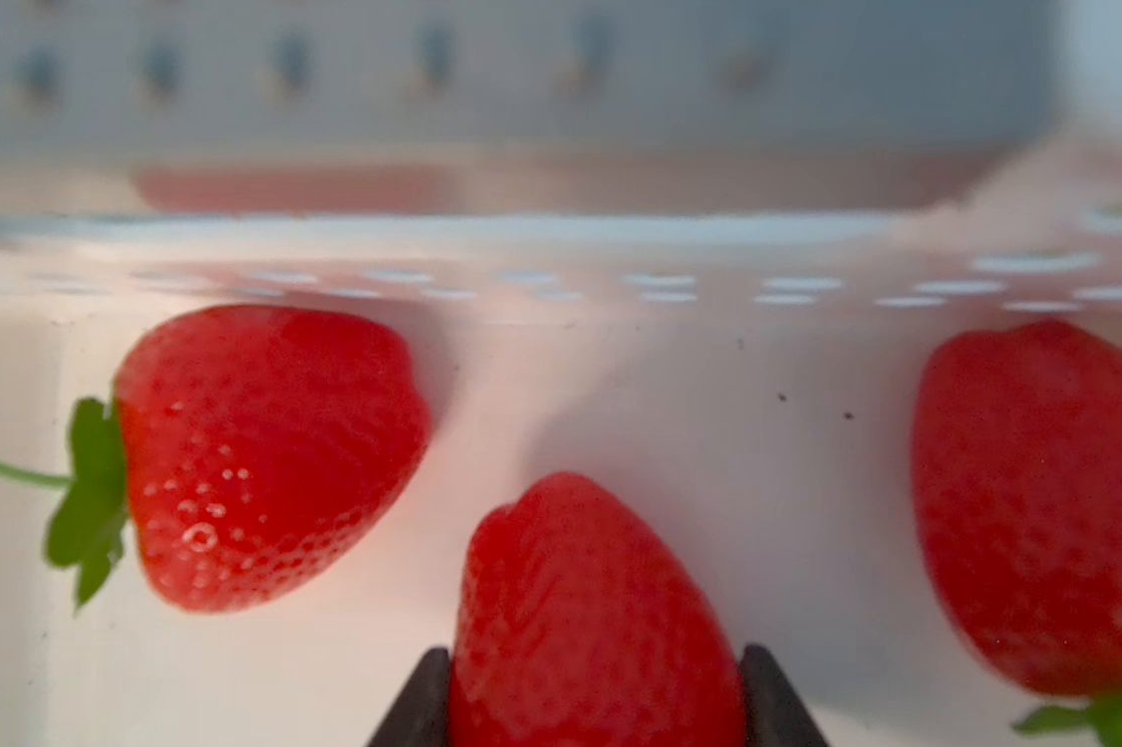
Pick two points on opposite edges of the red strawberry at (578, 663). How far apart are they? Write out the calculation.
True span ≈ 3.6 cm
Edges: (453, 663), (734, 663)
Span in the image = 734 − 453 = 281 px
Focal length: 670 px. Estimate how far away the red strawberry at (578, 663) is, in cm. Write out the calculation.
Depth = focal length × true span ÷ span in the image = 670 × 3.6 ÷ 281 = 8.6 cm
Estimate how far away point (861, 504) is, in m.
0.101
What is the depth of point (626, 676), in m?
0.080
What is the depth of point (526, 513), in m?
0.096
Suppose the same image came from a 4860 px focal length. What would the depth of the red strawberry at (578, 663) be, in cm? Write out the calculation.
Depth = focal length × true span ÷ span in the image = 4860 × 3.6 ÷ 281 = 62.3 cm
